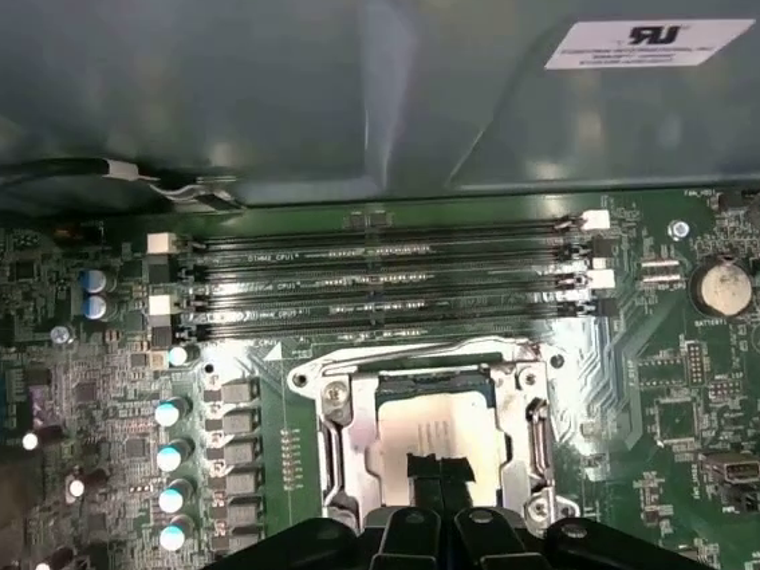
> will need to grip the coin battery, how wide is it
~2.3 cm
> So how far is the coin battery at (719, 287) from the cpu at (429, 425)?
~12.1 cm
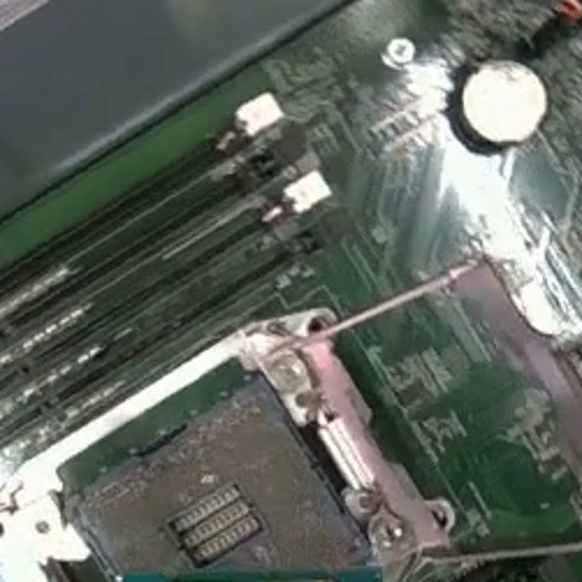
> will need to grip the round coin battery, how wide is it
~2.4 cm
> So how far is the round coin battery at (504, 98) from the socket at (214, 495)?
~11.9 cm
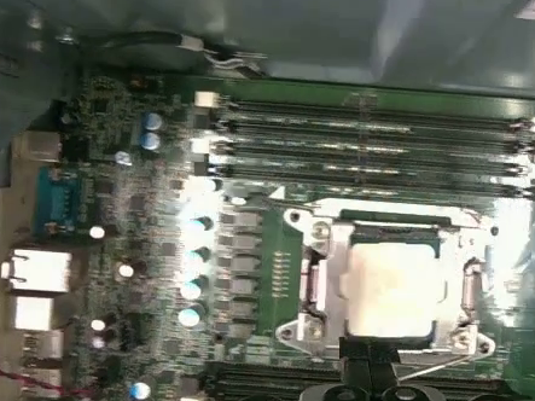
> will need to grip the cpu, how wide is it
~4.7 cm
